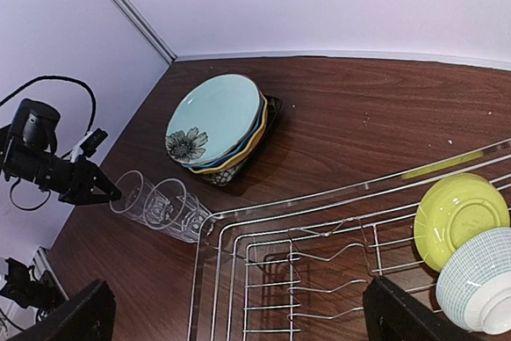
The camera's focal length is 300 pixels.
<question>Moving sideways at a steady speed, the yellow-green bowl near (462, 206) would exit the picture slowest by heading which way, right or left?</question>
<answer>Left</answer>
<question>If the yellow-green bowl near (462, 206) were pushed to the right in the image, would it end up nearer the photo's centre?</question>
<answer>No</answer>
